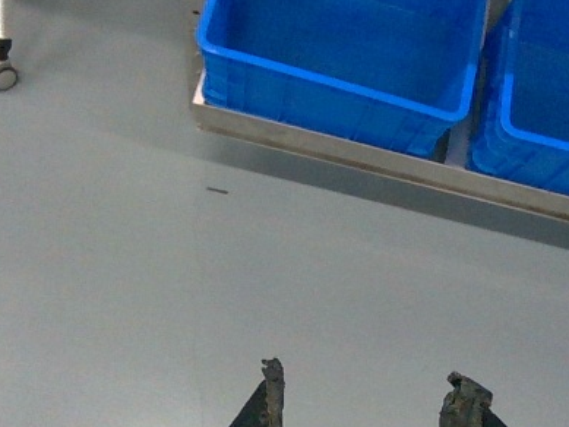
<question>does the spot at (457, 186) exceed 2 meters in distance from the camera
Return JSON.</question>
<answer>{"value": false}</answer>
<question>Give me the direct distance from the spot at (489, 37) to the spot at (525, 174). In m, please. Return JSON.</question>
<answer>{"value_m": 0.256}</answer>
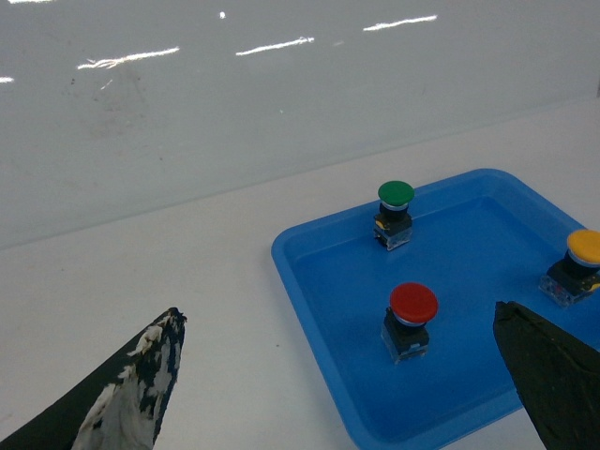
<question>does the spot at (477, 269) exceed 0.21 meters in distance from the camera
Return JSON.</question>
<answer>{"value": true}</answer>
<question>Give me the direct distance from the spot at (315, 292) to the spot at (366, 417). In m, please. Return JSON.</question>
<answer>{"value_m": 0.136}</answer>
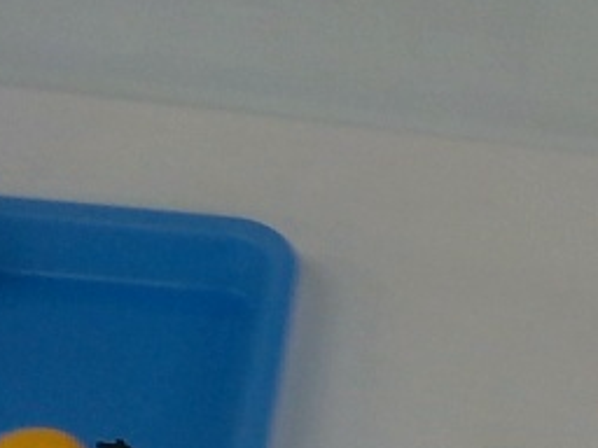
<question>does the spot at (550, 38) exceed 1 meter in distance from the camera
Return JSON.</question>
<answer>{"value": false}</answer>
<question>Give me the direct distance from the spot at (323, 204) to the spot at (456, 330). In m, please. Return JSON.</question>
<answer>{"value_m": 0.113}</answer>
